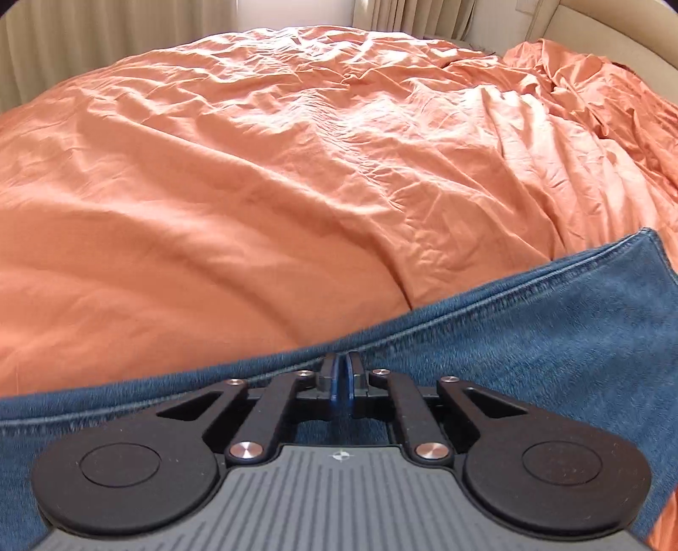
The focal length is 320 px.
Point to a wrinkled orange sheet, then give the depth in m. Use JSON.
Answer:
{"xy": [276, 170], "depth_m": 0.220}

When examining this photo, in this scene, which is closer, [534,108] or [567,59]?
[534,108]

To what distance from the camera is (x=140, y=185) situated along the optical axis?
0.200 metres

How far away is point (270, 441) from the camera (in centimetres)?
6.4

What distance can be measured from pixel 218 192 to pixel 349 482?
20.0 centimetres

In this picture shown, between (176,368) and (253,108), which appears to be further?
(253,108)

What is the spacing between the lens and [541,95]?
476 mm

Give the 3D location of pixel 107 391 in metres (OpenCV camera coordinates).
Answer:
(-0.106, 0.049, 0.111)

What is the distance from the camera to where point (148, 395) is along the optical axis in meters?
0.114

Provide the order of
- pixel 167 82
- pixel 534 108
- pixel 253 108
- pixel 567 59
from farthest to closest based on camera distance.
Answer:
pixel 567 59, pixel 534 108, pixel 167 82, pixel 253 108

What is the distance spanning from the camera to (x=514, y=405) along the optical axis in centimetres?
7.6

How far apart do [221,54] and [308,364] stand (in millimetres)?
545

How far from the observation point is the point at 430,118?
0.303 meters

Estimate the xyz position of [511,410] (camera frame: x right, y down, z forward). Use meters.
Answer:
(0.049, 0.036, 0.076)

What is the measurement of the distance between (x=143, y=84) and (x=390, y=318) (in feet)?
1.547

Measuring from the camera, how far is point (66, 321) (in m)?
0.133

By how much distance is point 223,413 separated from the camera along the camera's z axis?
0.248 ft

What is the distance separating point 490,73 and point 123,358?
729 mm
